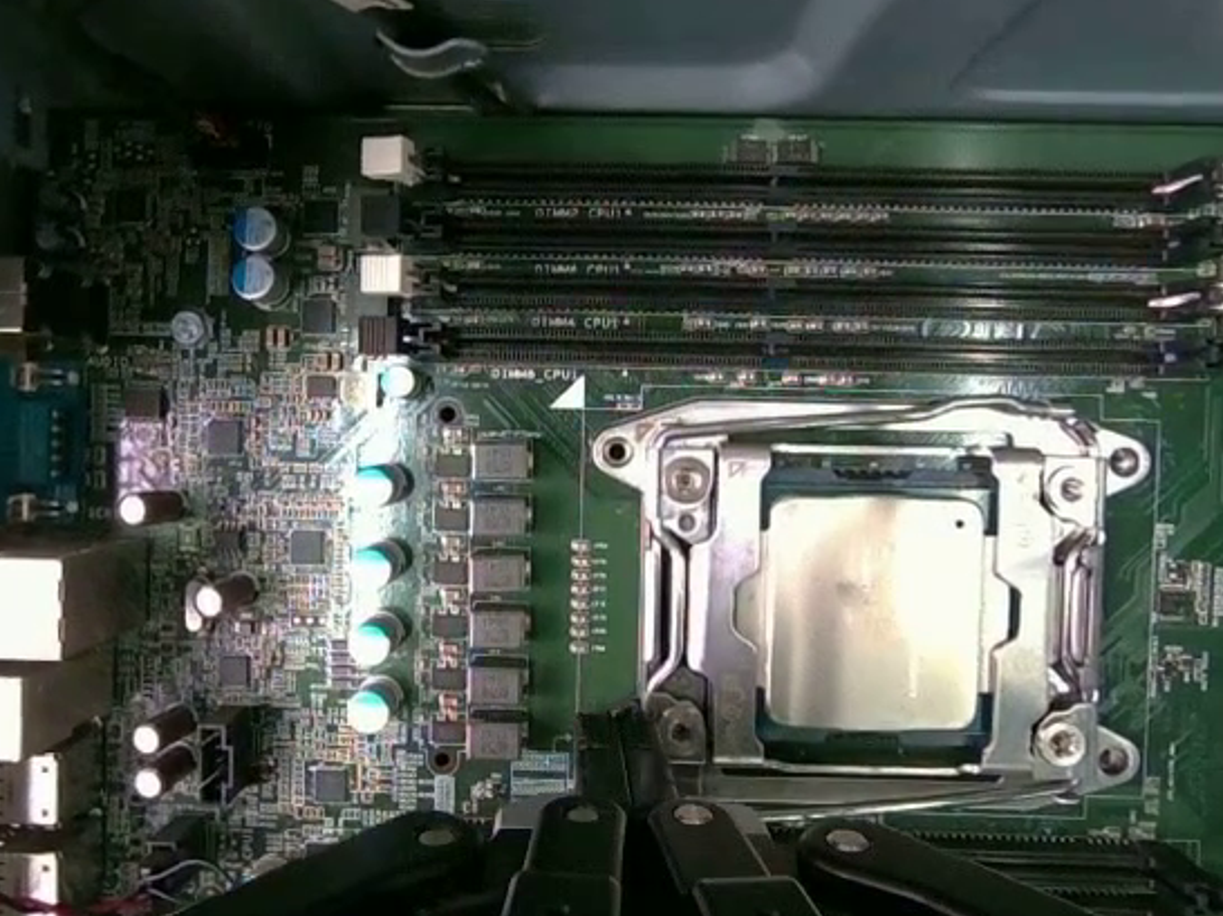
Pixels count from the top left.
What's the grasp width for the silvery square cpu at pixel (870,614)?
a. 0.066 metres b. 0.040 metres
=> b.
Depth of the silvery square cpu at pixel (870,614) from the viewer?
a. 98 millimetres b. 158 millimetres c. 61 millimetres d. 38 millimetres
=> b.
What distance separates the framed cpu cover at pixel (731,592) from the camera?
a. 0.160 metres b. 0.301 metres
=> a.
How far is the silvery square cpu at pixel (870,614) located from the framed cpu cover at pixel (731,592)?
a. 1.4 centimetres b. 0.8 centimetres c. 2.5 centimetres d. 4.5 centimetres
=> c.
